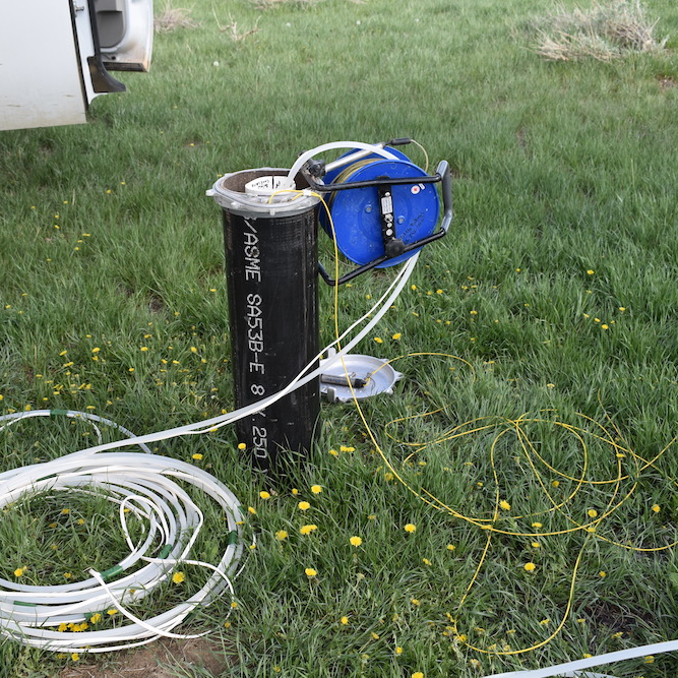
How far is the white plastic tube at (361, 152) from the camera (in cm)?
219.9
